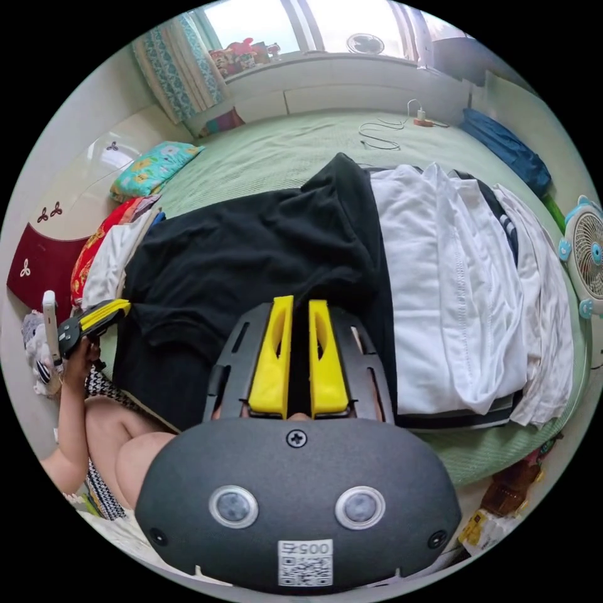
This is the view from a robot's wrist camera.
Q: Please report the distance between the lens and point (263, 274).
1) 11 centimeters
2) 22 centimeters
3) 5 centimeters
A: 2) 22 centimeters
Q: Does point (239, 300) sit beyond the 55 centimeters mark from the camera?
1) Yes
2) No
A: 2) No
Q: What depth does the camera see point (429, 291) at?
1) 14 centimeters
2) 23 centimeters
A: 1) 14 centimeters
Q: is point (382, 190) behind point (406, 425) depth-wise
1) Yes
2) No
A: 1) Yes
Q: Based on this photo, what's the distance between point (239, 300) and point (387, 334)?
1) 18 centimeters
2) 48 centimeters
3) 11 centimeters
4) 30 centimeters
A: 1) 18 centimeters
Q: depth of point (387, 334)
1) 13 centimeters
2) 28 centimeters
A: 1) 13 centimeters
